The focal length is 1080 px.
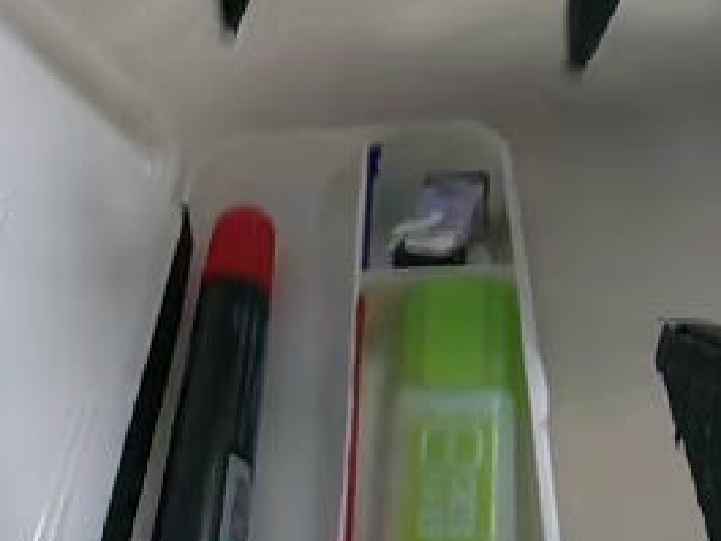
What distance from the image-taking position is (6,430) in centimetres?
20.4

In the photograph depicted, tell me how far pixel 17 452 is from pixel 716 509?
14.6cm

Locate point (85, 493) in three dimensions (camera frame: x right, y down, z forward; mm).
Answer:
(-55, 45, 210)

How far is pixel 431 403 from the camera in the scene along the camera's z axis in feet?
0.73

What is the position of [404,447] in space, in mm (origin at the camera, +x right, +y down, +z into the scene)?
(8, 36, 218)

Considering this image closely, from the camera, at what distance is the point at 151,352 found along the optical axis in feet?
0.79

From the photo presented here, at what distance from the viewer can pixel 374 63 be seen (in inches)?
13.61

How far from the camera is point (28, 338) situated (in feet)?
0.72

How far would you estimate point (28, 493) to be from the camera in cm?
20.2

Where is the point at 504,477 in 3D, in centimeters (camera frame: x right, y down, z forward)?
(2.8, 4.0, 21.4)

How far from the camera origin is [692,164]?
29.8 centimetres

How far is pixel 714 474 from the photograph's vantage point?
0.10m

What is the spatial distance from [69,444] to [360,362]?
68 mm

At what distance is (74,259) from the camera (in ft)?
0.80

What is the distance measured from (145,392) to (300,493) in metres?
0.04
